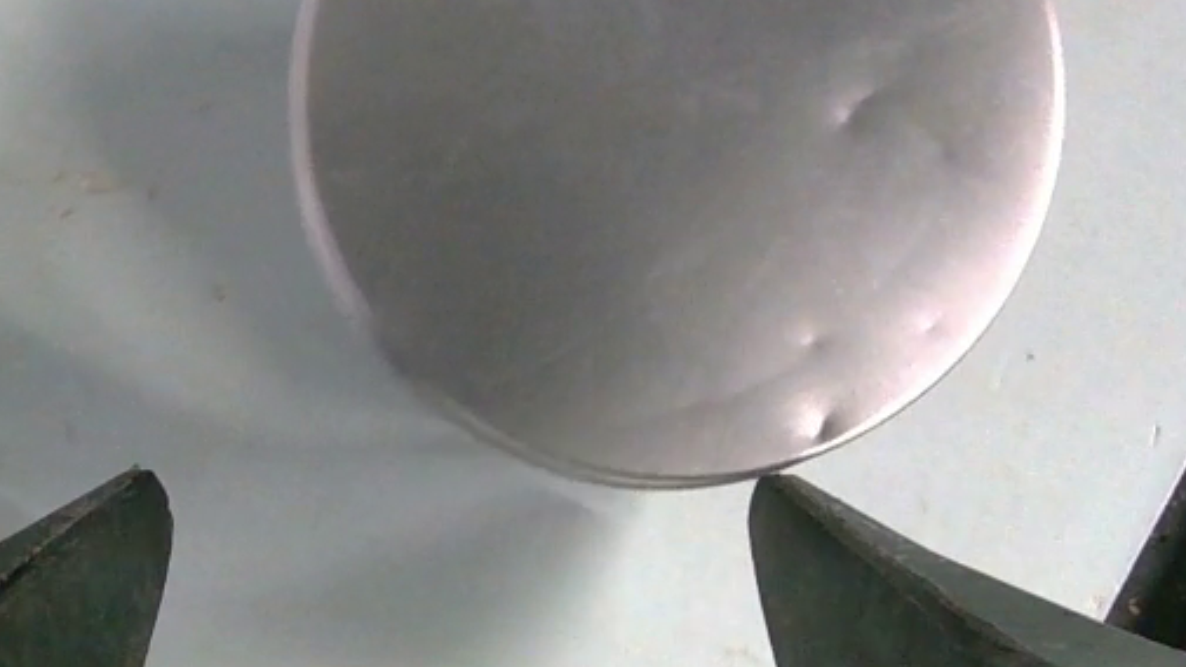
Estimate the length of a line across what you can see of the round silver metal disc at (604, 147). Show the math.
Actual span ≈ 8.0 cm
Endpoints: (297, 147), (1058, 147)
Span in pixels = 1058 − 297 = 761 px
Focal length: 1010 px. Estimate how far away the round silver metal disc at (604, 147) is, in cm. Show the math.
Distance = focal length × actual span / span in pixels = 1010 × 8.0 / 761 = 10.6 cm
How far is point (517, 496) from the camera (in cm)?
17.2
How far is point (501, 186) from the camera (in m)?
0.11
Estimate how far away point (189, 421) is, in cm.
17.4
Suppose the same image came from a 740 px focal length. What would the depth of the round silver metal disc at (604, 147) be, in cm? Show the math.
Distance = focal length × actual span / span in pixels = 740 × 8.0 / 761 = 7.8 cm
